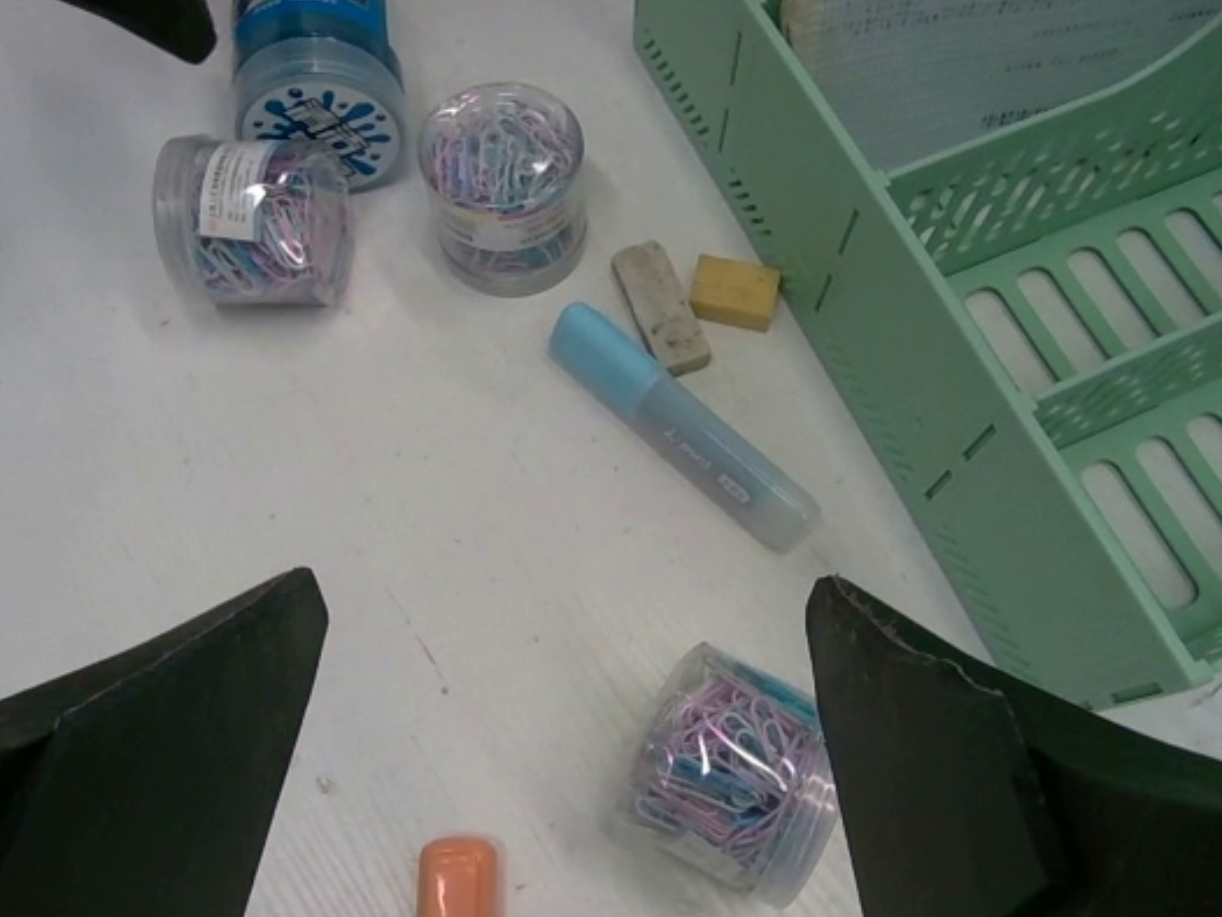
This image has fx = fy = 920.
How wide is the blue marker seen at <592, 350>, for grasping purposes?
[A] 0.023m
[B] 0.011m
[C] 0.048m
A

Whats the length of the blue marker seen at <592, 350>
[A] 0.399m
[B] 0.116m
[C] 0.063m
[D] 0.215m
B

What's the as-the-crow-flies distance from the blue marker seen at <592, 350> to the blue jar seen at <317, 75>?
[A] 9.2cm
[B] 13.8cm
B

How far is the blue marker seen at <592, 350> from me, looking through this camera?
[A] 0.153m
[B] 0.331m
B

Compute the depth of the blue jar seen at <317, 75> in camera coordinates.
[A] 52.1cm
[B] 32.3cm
B

